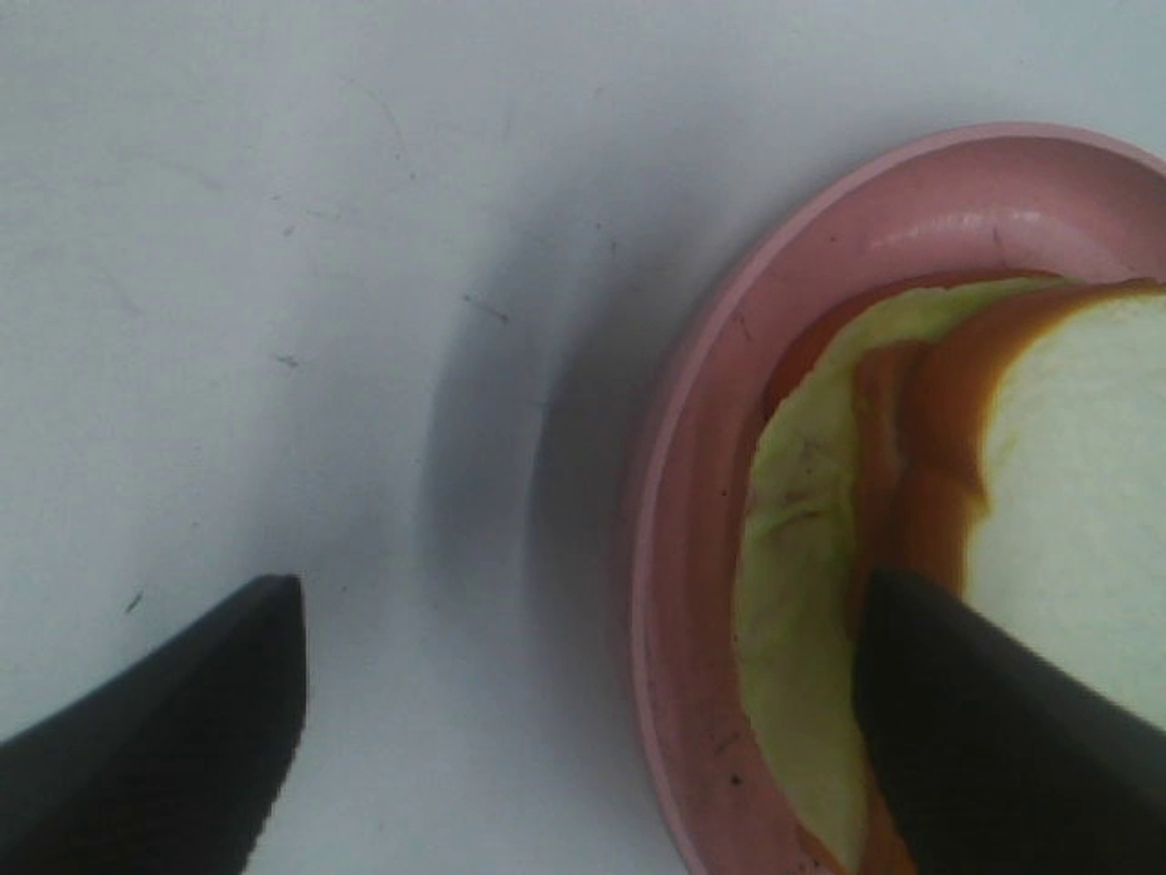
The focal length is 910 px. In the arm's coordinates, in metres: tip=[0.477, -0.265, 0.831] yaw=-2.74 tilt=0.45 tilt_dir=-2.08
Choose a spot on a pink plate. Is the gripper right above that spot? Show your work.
Pink plate: pixel (1053, 199)
Where the gripper would land: (441, 514)
Offset right in the image ≈ 0.150 m
Offset up in the image ≈ 0.072 m
Image right, in the arm's axes = (cos(yaw), sin(yaw)) = (cos(-2.74), sin(-2.74)) = (-0.920, -0.391)
Image up, in the arm's axes = (-sin(yaw), cos(yaw)) = (0.391, -0.920)
Move = offset right * image right + offset up * image up = 0.150 * (-0.920, -0.391) + 0.072 * (0.391, -0.920) = (-0.110, -0.125) m
Target = tip + move = (0.477, -0.265) + (-0.110, -0.125) = (0.367, -0.390) m
Distance to move = sqrt((-0.110)^2 + (-0.125)^2) = 0.167 m
Lined up (within 0.02 m)? 0.167 >= 0.02, so no
